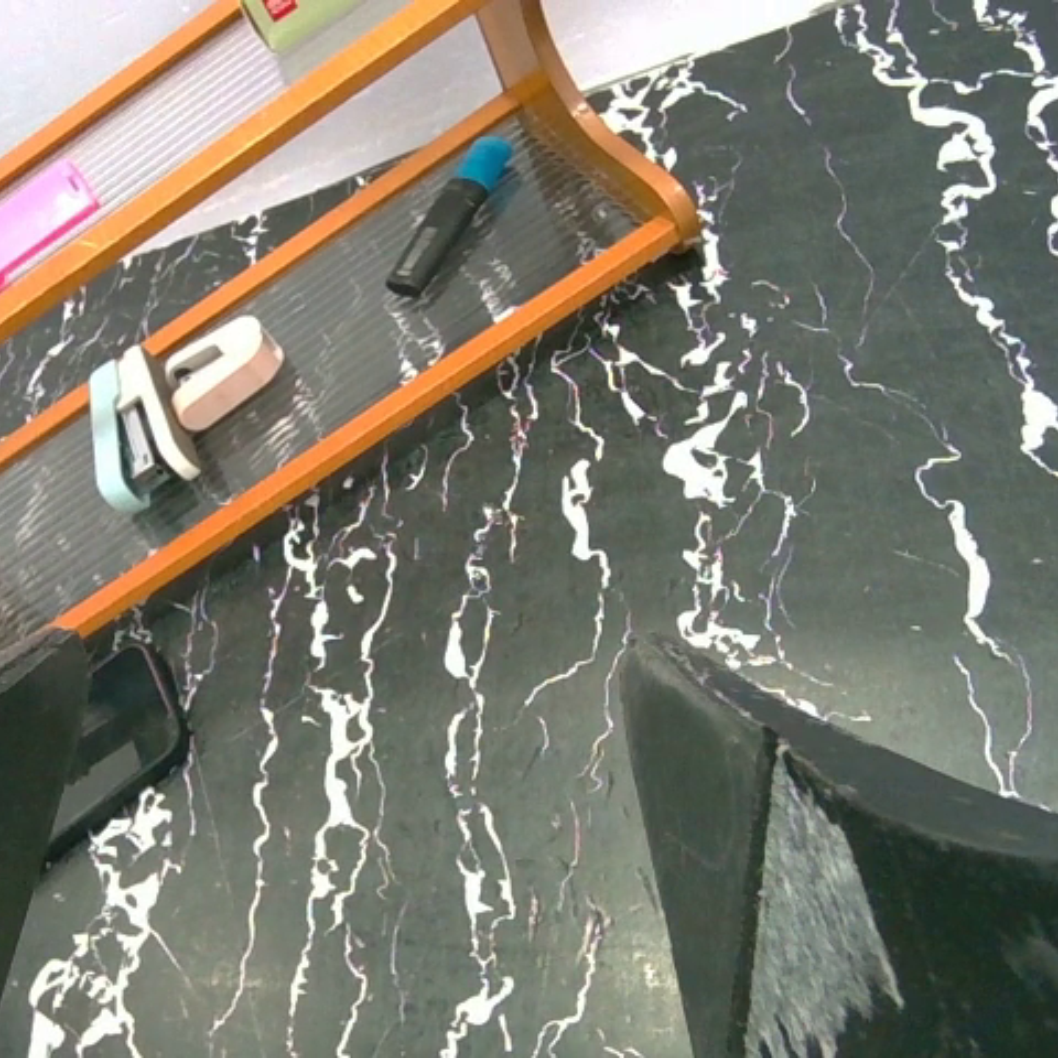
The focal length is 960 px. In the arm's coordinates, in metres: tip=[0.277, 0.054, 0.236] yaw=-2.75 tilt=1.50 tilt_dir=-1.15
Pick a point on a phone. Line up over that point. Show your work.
Phone: at (133, 732)
Where the gripper would land: (664, 948)
Offset right in the image ≈ -0.227 m
Offset up in the image ≈ 0.116 m
Image right, in the arm's axes = (cos(yaw), sin(yaw)) = (cos(-2.75), sin(-2.75)) = (-0.924, -0.382)
Image up, in the arm's axes = (-sin(yaw), cos(yaw)) = (0.382, -0.924)
Move = offset right × image right + offset up × image up = -0.227 × (-0.924, -0.382) + 0.116 × (0.382, -0.924) = (0.254, -0.020) m
Goal = tip + move = (0.277, 0.054) + (0.254, -0.020) = (0.531, 0.034) m
Length of the move = √(0.254² + (-0.020)²) = 0.255 m
Lined up before moving (within 0.02 m)? 0.255 ≥ 0.02, so no
